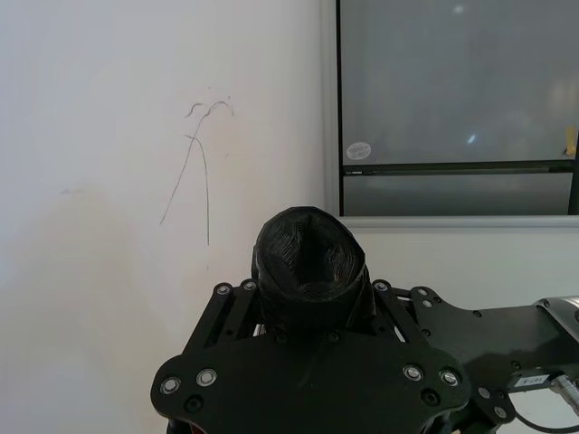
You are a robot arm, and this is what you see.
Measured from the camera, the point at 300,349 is 11.8 cm away.
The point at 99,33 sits 21.1 cm from the camera.
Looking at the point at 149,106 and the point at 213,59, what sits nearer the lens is the point at 149,106.
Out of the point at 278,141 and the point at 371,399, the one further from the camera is the point at 278,141.
